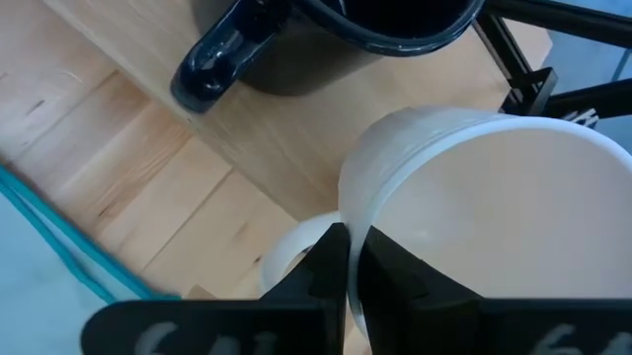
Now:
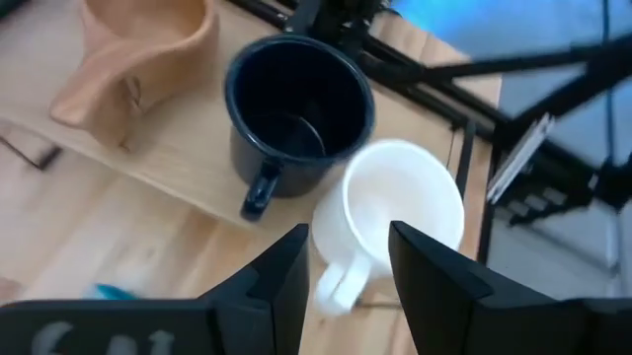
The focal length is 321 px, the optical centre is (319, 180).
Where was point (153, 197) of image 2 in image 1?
[56, 21]
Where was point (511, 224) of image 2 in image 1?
hidden
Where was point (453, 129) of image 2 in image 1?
[512, 82]
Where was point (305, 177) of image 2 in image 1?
[318, 63]
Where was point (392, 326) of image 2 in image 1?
hidden
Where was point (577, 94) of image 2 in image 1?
out of view
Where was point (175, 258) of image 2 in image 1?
[75, 125]
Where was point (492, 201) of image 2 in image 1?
hidden
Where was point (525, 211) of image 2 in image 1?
hidden
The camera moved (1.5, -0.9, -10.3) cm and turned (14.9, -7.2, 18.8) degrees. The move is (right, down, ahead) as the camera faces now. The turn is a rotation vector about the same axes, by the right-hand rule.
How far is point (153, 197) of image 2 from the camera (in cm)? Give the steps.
Same point in image 1: (56, 21)
Lens distortion: small
Without the rotation = (56, 21) rotated by (-14.9, 7.2, -18.8) degrees = (110, 195)
Shift in x = 110 − 153 = -43 px
Pixels from centre = 110 − 319 = -209 px
Depth = (focal length × move right − pixels from centre × move ahead) ÷ shift = (321 × 1.5 − (-209) × (-10.3)) ÷ (-43) = (481.5 − 2152.7) ÷ (-43) = -1671.2 ÷ (-43) = 38.9 cm
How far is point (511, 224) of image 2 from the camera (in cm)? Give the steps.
Same point in image 1: hidden, so can't triangulate
Estimated depth ≈ 73.5 cm
